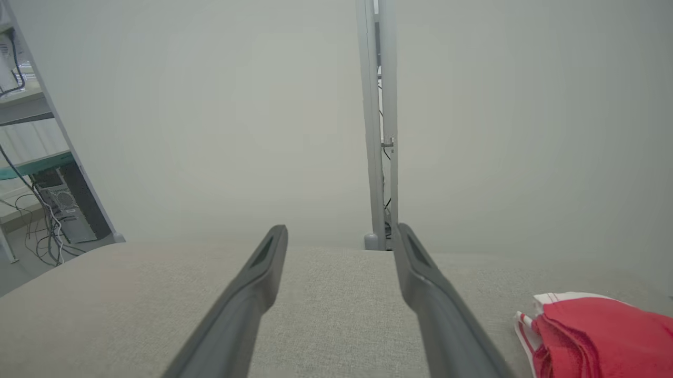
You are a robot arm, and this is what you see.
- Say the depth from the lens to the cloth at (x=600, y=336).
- About 0.165 meters
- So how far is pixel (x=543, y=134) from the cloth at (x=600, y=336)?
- About 0.504 meters
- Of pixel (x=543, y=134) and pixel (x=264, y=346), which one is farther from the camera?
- Pixel (x=543, y=134)
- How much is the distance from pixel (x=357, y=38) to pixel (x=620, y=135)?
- About 0.576 meters
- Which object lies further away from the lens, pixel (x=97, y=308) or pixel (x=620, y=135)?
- Pixel (x=620, y=135)
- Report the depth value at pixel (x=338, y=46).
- About 0.584 meters
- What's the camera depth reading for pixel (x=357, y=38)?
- About 0.573 meters
